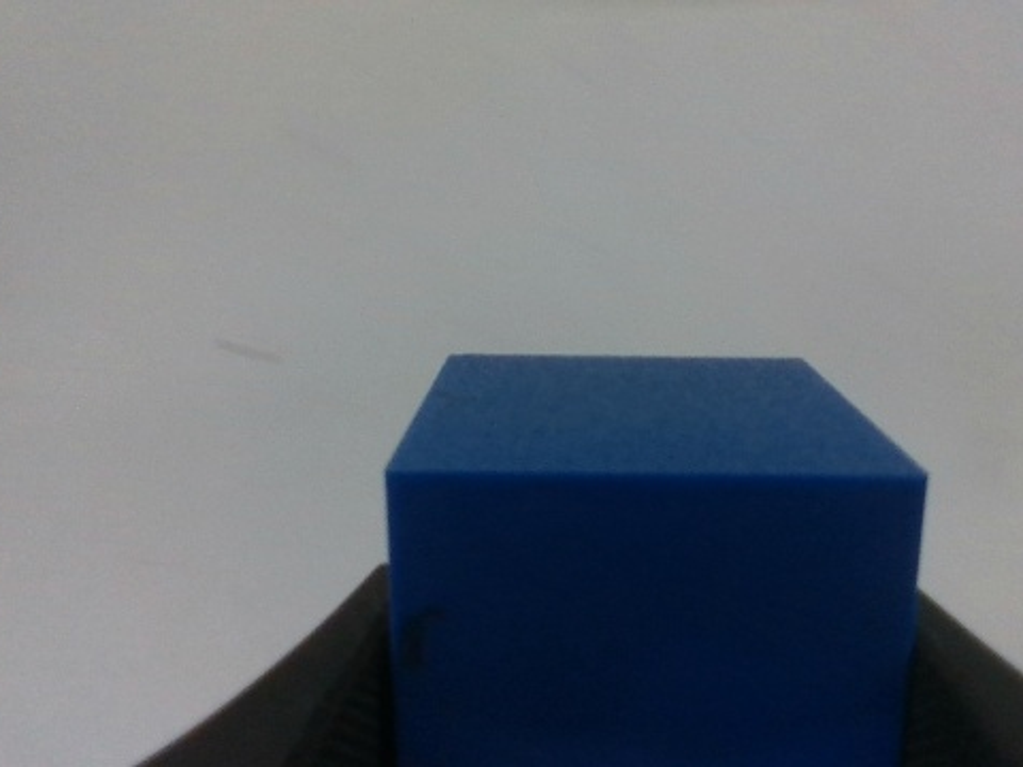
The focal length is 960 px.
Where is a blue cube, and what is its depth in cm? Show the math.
Location: (655, 510)
Opposite edges: (391, 561), (917, 561)
Span in the image = 917 − 391 = 526 px
True span ≈ 5.2 cm
Distance from the camera = focal length × true span / span in the image = 960 × 5.2 / 526 = 9.5 cm
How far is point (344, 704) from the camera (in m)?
0.089
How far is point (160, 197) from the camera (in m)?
0.263
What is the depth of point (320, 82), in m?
0.262
